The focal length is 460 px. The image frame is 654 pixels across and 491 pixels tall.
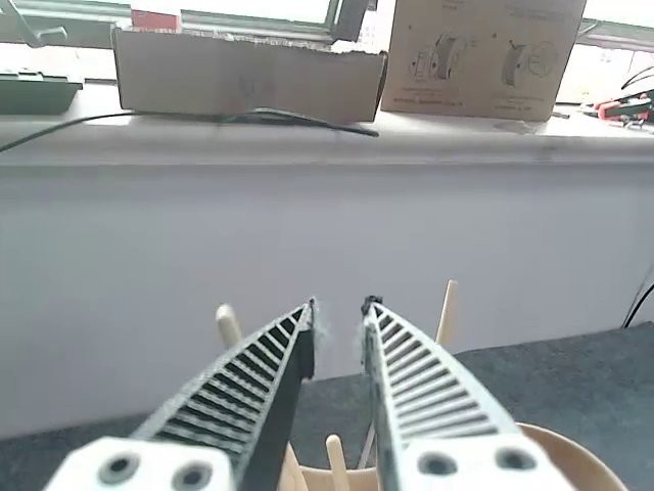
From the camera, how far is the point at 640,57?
1.076 metres

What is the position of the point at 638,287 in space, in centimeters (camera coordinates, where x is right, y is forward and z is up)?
(41.6, 61.9, -5.5)

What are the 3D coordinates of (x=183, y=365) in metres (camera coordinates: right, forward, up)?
(-0.134, 0.432, -0.110)

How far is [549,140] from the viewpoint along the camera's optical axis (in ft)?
1.416

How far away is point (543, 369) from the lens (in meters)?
0.553

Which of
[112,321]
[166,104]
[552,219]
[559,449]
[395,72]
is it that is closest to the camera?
[559,449]

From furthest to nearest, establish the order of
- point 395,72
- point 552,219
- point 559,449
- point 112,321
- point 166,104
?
point 552,219 → point 395,72 → point 112,321 → point 166,104 → point 559,449

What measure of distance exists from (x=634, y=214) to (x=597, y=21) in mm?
652

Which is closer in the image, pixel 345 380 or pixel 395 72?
pixel 395 72

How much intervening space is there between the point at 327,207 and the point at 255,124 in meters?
0.102

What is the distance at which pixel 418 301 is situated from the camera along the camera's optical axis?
19.59 inches

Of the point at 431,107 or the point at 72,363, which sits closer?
the point at 72,363

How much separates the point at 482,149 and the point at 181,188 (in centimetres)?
25.8

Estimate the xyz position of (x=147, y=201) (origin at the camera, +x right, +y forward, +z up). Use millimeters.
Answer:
(-135, 349, 35)

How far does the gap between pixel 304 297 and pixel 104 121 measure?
8.97 inches

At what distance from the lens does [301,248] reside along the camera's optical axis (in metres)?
0.417

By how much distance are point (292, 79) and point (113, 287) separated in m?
0.217

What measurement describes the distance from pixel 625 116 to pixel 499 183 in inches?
7.73

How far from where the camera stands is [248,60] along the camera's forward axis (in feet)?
1.025

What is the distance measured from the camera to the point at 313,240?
0.417 meters

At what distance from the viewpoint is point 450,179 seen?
0.435m

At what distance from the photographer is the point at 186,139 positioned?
12.52 inches

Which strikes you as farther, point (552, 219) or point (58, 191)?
point (552, 219)
